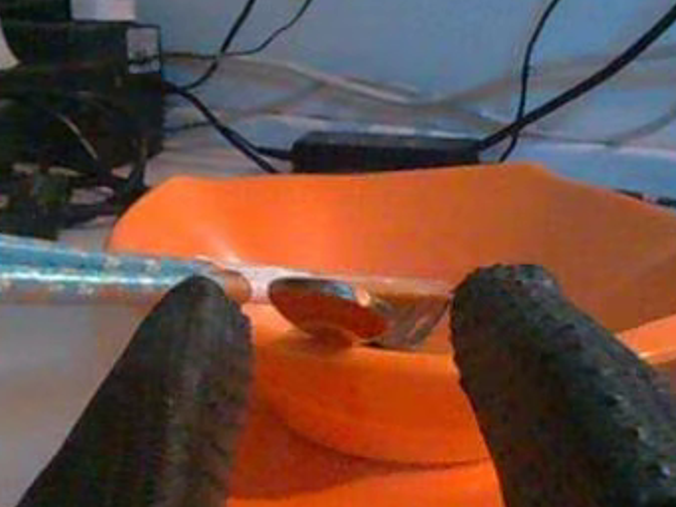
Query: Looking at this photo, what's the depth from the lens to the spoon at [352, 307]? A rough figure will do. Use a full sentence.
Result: Seen from the camera, the spoon at [352, 307] lies at a depth of 6 in.
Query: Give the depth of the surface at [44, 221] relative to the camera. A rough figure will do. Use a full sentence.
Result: Measured from the camera, the surface at [44, 221] is 17 in away.
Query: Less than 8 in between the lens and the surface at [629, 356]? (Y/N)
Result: Y
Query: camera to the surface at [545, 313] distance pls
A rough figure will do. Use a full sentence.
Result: The camera is separated from the surface at [545, 313] by 3 in.
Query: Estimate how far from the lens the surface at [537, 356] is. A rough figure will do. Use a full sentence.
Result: Along the camera's viewing axis, the surface at [537, 356] is 3 in out.
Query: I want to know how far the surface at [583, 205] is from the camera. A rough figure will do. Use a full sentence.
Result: The distance from the camera to the surface at [583, 205] is 12 in.
